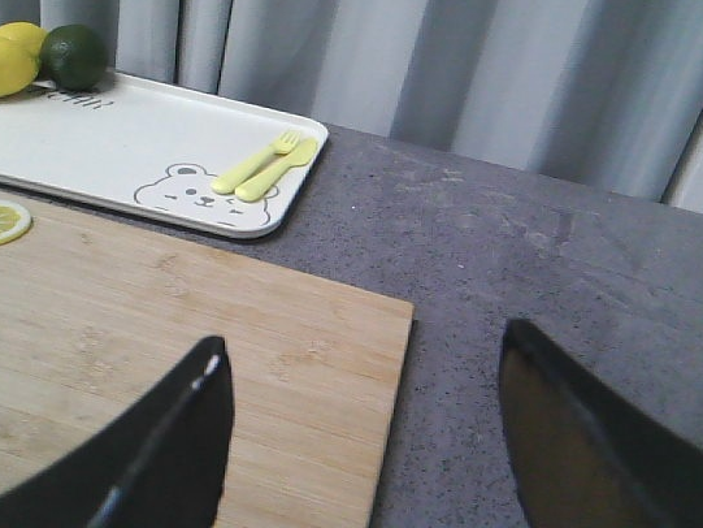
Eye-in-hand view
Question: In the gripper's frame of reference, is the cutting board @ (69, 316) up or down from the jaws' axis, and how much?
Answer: down by 12.4 centimeters

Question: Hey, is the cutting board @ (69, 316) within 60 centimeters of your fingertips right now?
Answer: yes

